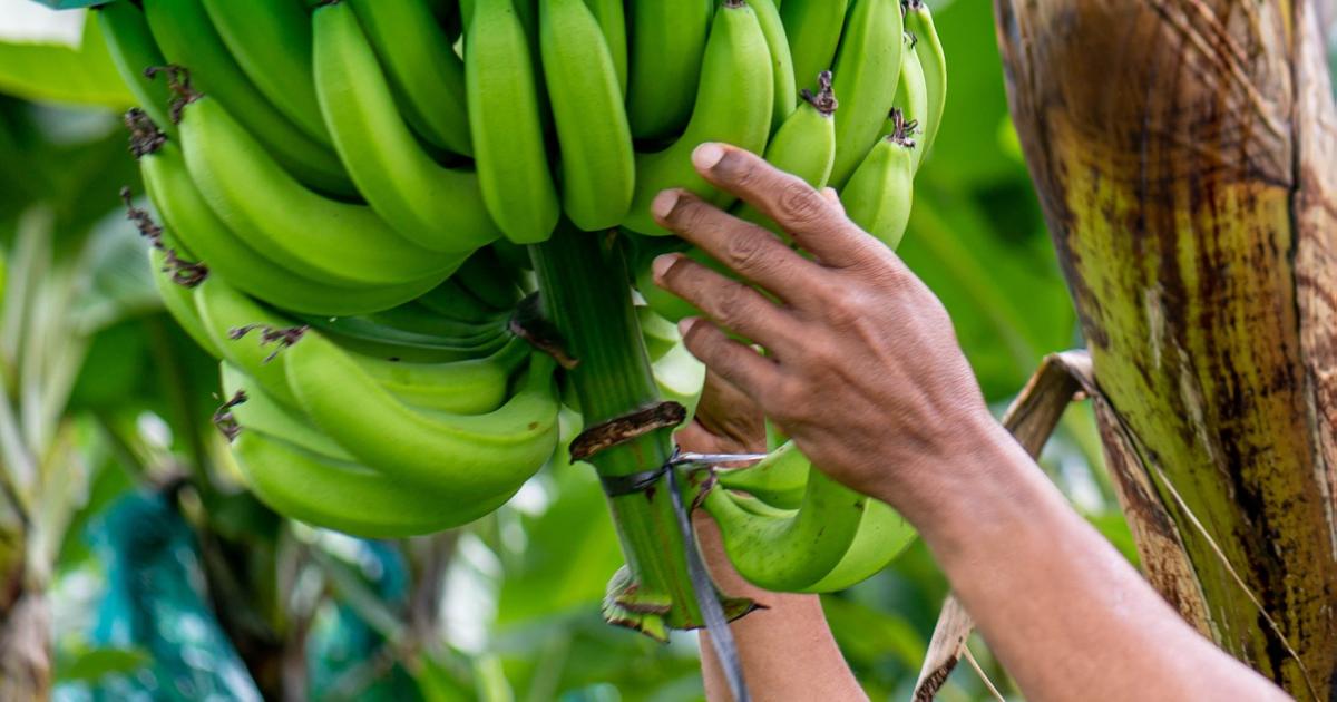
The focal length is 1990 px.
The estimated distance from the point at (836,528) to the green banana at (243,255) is 31.1 centimetres.
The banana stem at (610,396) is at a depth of 96.5 centimetres.
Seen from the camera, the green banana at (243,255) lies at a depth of 95.8 centimetres.
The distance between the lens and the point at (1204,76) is 86.8 centimetres.
